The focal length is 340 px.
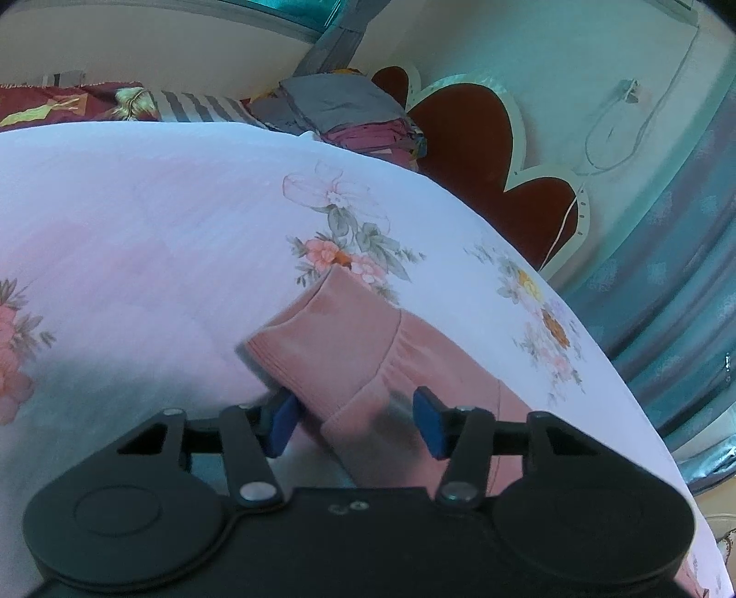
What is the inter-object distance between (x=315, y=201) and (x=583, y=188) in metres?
1.294

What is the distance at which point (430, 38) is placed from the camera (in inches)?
52.09

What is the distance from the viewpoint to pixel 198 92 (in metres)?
1.168

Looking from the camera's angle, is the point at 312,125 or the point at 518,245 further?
the point at 518,245

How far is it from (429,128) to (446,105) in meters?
0.146

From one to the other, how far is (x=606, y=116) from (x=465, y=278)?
1314 mm

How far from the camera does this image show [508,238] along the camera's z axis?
4.322ft

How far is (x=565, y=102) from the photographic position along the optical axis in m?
1.038

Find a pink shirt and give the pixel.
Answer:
(349, 349)

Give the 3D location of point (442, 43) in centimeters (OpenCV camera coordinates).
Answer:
(40.8, -137.1, 129.7)

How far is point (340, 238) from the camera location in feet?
0.857

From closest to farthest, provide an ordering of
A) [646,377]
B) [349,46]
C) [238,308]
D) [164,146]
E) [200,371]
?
[200,371]
[238,308]
[164,146]
[646,377]
[349,46]

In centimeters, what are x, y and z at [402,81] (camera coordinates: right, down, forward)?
(20.7, -119.2, 145.2)

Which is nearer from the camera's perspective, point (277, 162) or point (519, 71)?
point (277, 162)

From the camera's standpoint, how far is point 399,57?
1.456m

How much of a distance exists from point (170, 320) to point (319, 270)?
0.349 feet

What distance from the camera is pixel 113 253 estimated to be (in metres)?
0.142

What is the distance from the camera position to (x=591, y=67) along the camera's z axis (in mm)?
900
